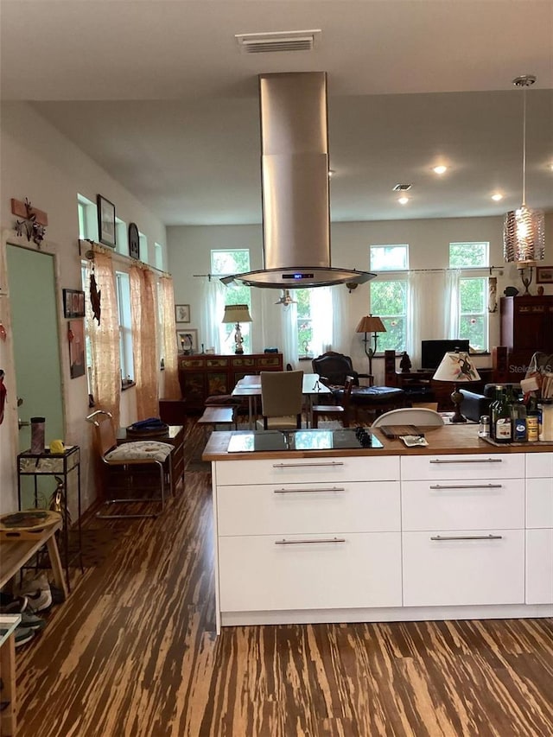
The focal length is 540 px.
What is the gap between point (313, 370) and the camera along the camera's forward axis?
27.6 ft

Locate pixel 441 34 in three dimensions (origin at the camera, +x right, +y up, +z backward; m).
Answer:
(0.70, 1.43, -2.30)

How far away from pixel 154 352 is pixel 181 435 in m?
1.56

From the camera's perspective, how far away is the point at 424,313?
8602 millimetres

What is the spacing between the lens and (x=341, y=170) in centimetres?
548

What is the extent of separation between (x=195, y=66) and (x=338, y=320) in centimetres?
624

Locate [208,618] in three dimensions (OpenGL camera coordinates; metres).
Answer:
(-0.33, -1.22, -2.63)

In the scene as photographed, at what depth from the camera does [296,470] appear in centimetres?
248

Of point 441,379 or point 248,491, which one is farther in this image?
point 441,379

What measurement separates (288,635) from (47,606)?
4.04 ft

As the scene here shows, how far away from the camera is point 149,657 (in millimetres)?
2328

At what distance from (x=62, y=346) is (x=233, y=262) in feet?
16.8

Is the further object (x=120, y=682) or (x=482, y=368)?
(x=482, y=368)

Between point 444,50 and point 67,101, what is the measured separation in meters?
2.33

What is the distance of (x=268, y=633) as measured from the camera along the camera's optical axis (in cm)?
249

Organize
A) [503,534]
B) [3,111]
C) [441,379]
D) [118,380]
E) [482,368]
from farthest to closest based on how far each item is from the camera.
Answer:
[482,368] > [118,380] > [441,379] > [3,111] > [503,534]

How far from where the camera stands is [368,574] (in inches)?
98.7

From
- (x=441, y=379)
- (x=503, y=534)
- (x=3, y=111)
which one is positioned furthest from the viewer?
(x=441, y=379)

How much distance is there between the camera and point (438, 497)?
8.22ft

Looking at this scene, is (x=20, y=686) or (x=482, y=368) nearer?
(x=20, y=686)

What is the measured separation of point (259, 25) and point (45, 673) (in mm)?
2803

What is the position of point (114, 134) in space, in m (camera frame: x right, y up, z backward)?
(-1.24, 1.79, -4.11)

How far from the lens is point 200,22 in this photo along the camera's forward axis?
2148mm
